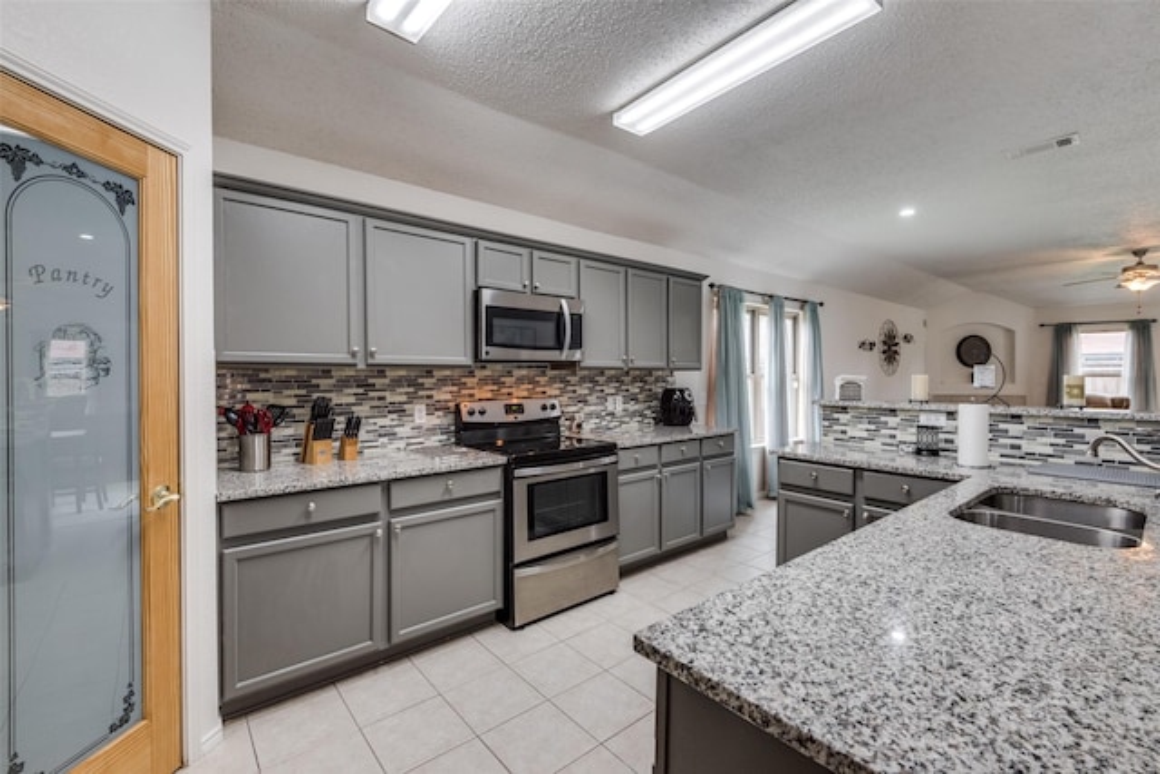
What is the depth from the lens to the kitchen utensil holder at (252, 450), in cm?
235.7
